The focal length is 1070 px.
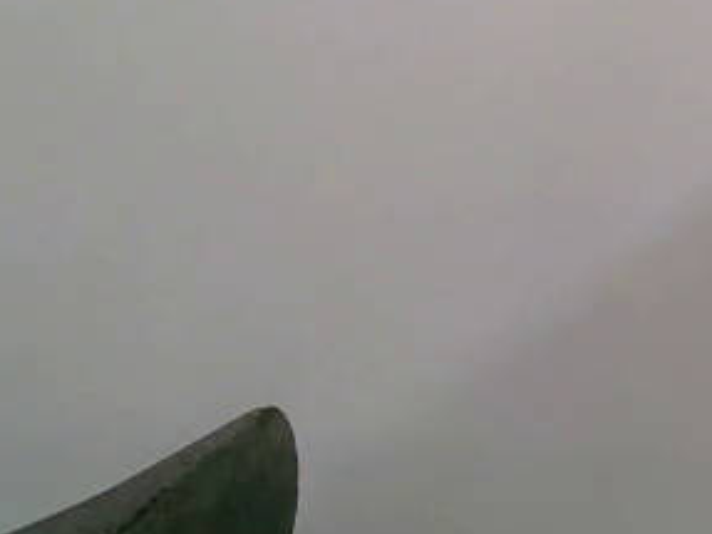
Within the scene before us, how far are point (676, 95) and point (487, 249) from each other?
6.03 inches

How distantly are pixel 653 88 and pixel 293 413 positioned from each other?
12.28 inches

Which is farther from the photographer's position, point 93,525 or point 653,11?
point 653,11

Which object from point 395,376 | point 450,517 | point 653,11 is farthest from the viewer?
point 450,517

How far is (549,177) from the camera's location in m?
0.66

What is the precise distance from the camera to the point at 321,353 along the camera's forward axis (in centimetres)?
70.3

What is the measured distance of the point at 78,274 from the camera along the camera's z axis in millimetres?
662

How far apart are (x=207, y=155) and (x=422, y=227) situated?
132 mm

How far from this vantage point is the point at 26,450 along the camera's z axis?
71.2 centimetres

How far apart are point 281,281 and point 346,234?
1.92 inches

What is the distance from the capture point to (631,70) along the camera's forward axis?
632 mm

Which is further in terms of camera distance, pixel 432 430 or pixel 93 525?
pixel 432 430

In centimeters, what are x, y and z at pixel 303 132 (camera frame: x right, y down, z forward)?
(-2.6, -7.6, 63.5)

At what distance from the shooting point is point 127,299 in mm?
672

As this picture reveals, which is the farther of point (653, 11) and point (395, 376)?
point (395, 376)

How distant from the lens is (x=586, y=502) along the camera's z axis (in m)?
0.79

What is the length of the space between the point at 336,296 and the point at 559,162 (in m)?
0.16

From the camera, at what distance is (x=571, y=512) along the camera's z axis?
788 mm

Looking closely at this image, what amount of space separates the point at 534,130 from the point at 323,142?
0.12m

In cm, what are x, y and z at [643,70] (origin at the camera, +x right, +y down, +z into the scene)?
(17.4, -12.0, 63.3)

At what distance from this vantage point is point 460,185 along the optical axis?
65.8cm

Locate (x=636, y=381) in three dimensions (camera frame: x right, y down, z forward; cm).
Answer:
(20.0, 8.1, 74.0)

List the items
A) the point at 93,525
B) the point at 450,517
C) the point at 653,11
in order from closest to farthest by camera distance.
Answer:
the point at 93,525 < the point at 653,11 < the point at 450,517
